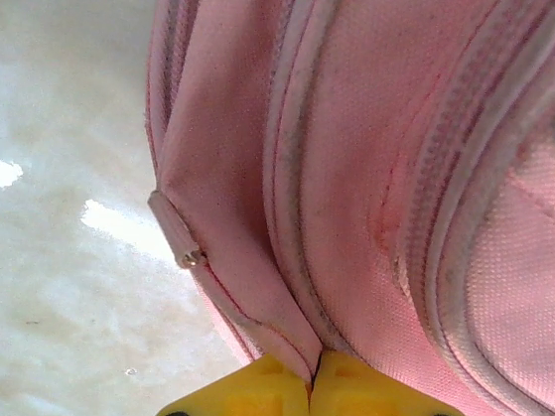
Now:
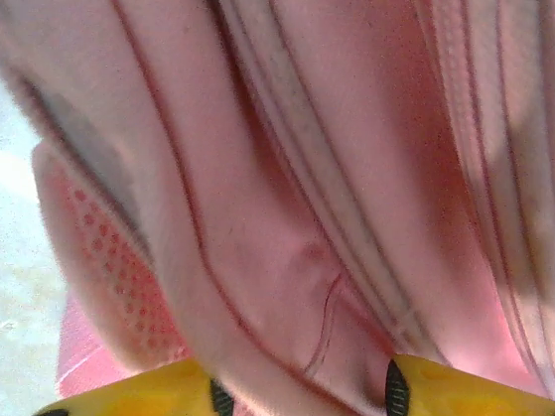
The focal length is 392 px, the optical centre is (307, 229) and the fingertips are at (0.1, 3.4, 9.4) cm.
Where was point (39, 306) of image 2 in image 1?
[152, 355]
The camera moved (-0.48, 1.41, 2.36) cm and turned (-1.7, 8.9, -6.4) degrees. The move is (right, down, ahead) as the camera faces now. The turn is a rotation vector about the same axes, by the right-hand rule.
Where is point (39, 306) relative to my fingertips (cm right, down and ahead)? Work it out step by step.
In image 1: (152, 355)
Lens distortion: small, but the parallax is too slight for a reliable depth
Depth by eye ≈ 14.0 cm
Right of the camera = (x - centre x) * depth / focal length = (39 - 307) * 14.0 / 392 = -9.6 cm
Down from the camera = (y - centre y) * depth / focal length = (306 - 229) * 14.0 / 392 = 2.8 cm
Offset = (right, down, depth) - fingertips = (-9.6, 2.8, 14.0) - (0.1, 3.4, 9.4) = (-9.7, -0.6, 4.6) cm
Would the fingertips close on that exact spot? no
